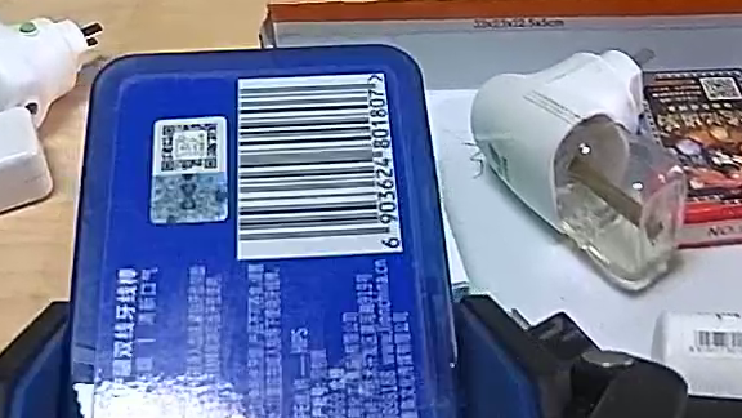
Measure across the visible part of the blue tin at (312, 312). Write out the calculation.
Actual size: about 5.1 cm
Endpoints: (69, 311), (453, 314)
Size in the image = sqrt((453 - 69)^2 + (314 - 311)^2) = 384 px
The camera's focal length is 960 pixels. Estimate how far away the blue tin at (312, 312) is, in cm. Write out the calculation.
Depth = focal length * actual size / size in the image = 960 * 5.1 / 384 = 12.8 cm
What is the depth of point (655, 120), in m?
0.363
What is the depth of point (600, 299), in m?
0.322
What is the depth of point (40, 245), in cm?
39.2
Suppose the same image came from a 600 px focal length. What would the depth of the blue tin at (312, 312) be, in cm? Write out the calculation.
Depth = focal length * actual size / size in the image = 600 * 5.1 / 384 = 8.0 cm
